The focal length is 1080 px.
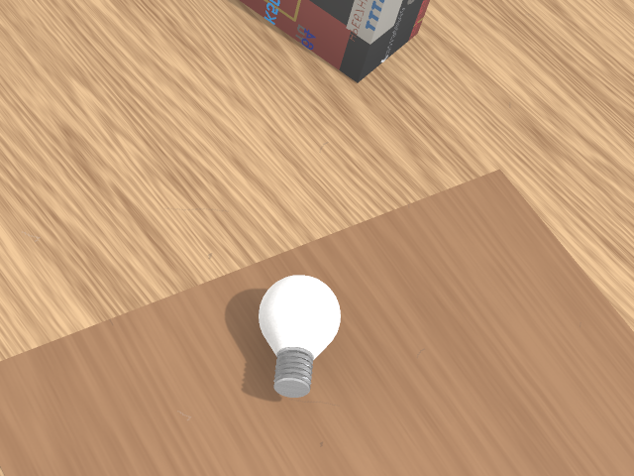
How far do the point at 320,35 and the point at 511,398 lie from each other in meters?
0.198

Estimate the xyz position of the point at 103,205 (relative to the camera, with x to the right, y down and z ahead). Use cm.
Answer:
(-8.9, -1.3, 44.8)

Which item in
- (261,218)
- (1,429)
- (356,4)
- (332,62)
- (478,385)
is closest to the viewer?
(1,429)

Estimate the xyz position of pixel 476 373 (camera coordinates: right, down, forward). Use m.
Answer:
(0.065, 0.055, 0.435)

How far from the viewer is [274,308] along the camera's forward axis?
1.321ft

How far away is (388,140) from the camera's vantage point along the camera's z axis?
503 mm

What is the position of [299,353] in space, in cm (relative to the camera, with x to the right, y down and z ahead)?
(-0.6, 4.3, 39.7)

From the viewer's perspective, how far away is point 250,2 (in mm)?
534

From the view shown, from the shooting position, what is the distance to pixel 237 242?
0.450 meters

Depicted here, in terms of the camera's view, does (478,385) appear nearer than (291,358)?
No

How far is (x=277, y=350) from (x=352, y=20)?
0.573 feet

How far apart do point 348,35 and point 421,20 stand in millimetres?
55

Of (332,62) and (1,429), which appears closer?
(1,429)

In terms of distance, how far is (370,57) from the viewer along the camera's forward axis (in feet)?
1.681

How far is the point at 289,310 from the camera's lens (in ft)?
1.312

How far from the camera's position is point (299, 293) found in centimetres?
40.3

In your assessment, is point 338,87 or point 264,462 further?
point 338,87

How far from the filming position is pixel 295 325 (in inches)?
15.71

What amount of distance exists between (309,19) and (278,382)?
0.200m

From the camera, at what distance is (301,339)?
0.399 metres

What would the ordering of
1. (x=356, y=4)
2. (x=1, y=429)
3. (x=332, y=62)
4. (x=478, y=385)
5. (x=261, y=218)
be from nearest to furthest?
1. (x=1, y=429)
2. (x=478, y=385)
3. (x=261, y=218)
4. (x=356, y=4)
5. (x=332, y=62)

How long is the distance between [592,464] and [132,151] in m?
0.231

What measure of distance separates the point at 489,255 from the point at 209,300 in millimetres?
128
